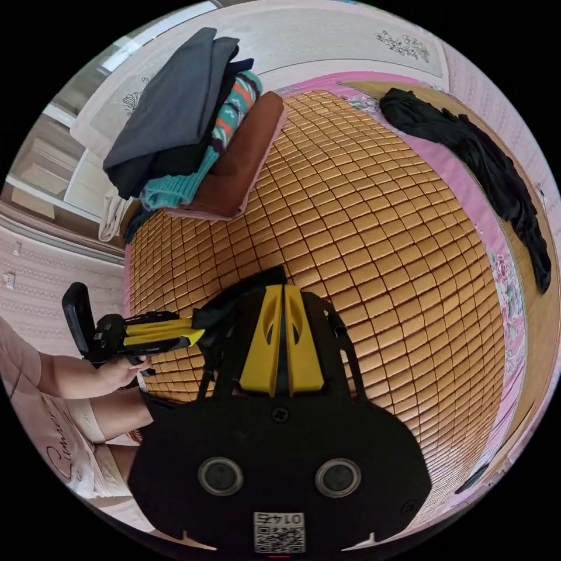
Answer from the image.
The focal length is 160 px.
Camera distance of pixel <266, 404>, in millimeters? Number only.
47
